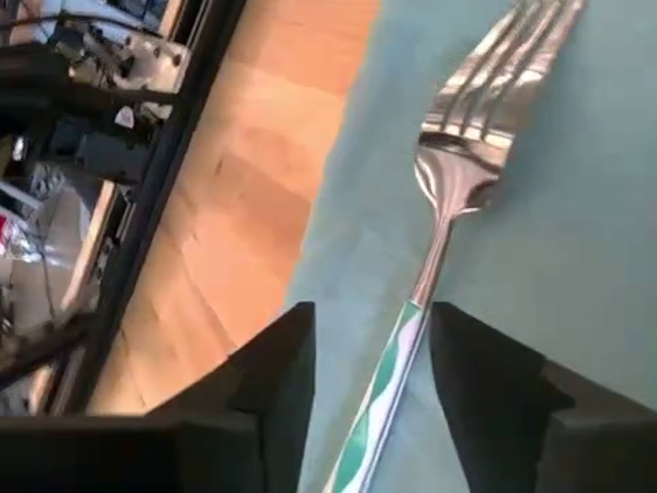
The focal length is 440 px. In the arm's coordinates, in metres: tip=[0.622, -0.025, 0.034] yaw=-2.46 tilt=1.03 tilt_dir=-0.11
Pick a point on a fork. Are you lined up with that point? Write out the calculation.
Fork: at (468, 130)
Where the gripper would land if lowered vertically: (464, 331)
Gap right in the picture ≈ 0.012 m
Gap up in the picture ≈ 0.060 m
Picture right, in the arm's axes = (cos(yaw), sin(yaw)) = (cos(-2.46), sin(-2.46)) = (-0.777, -0.630)
Picture up, in the arm's axes = (-sin(yaw), cos(yaw)) = (0.630, -0.777)
Move = gap right × picture right + gap up × picture up = 0.012 × (-0.777, -0.630) + 0.060 × (0.630, -0.777) = (0.028, -0.054) m
Target = tip + move = (0.622, -0.025) + (0.028, -0.054) = (0.650, -0.079) m
Length of the move = √(0.028² + (-0.054)²) = 0.061 m
Lined up (within 0.02 m)? 0.061 ≥ 0.02, so no
